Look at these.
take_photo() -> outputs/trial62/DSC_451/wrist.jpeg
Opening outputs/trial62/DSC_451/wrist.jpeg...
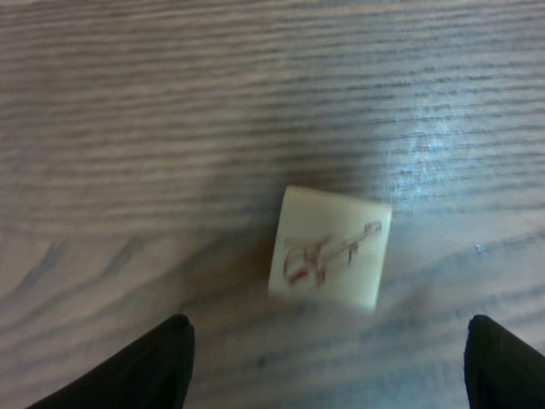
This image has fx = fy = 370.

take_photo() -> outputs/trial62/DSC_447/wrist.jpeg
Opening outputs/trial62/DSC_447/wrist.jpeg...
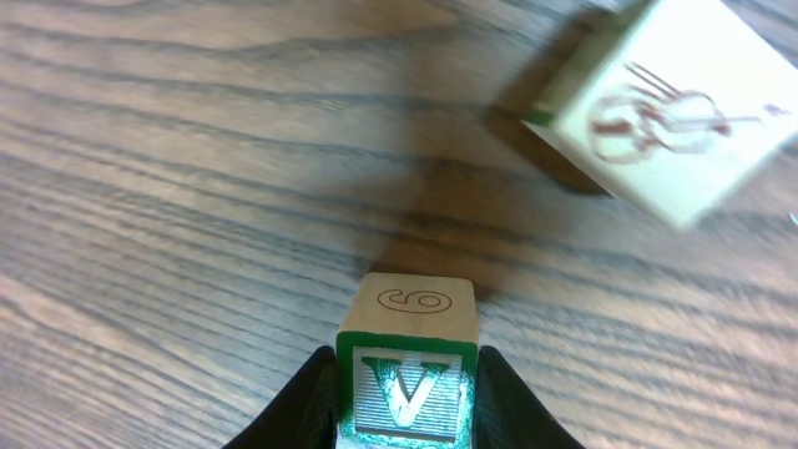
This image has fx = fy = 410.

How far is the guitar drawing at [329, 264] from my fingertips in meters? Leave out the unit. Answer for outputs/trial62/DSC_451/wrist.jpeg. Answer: 0.019
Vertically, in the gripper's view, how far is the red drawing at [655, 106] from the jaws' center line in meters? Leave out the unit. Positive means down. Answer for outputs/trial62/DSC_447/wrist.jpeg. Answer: -0.061
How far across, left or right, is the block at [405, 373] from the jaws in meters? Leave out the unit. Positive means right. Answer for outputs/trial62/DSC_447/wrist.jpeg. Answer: 0.002
